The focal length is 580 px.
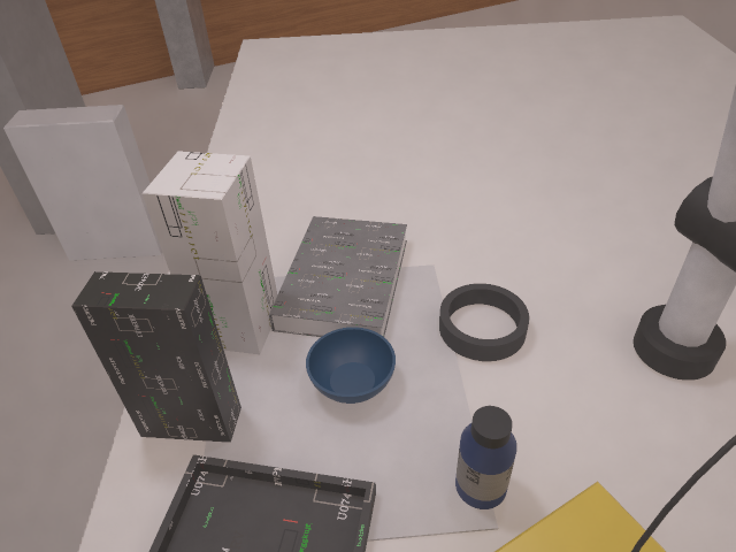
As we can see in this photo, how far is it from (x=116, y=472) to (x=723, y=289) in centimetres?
57.0

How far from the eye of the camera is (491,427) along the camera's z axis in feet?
1.43

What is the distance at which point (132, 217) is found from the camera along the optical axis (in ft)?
6.42

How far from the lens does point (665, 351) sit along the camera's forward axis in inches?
22.28

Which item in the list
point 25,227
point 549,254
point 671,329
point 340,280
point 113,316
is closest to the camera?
point 113,316

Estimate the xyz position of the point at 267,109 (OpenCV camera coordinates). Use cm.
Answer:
(-18.6, -30.7, 107.1)

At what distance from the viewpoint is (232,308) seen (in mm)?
580

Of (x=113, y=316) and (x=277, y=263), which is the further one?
(x=277, y=263)

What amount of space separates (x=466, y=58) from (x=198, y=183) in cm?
87.9

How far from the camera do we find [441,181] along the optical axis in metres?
0.87

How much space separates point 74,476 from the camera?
1.43 metres

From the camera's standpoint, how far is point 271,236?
30.81 inches

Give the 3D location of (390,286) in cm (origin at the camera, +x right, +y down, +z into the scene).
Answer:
(2.5, 1.2, 65.5)

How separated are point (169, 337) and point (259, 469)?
144 mm

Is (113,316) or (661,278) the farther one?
(661,278)

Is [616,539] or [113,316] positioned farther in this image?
[113,316]

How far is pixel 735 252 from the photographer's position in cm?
46.7

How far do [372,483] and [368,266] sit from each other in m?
0.27

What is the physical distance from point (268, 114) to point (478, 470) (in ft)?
2.62

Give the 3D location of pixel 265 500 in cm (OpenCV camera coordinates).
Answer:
(-8.8, 19.2, 49.5)

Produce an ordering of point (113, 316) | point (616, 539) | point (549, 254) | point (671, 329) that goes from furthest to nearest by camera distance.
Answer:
point (549, 254), point (671, 329), point (113, 316), point (616, 539)

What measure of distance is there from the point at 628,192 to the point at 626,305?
23.9 cm

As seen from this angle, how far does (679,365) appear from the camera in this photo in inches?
22.19
